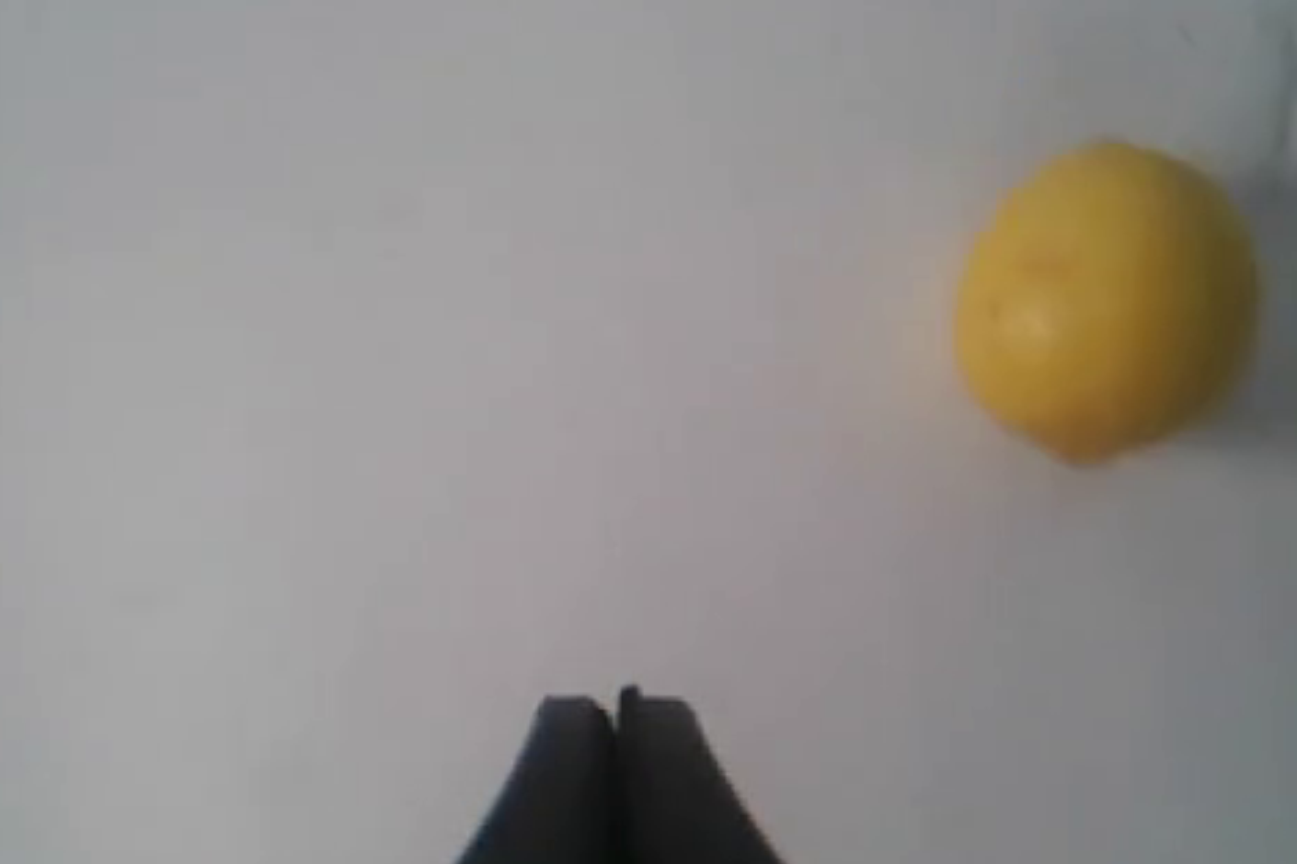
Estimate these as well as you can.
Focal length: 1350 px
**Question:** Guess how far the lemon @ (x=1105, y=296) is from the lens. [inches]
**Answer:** Approx. 9.6 in

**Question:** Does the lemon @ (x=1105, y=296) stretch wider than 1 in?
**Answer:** Yes

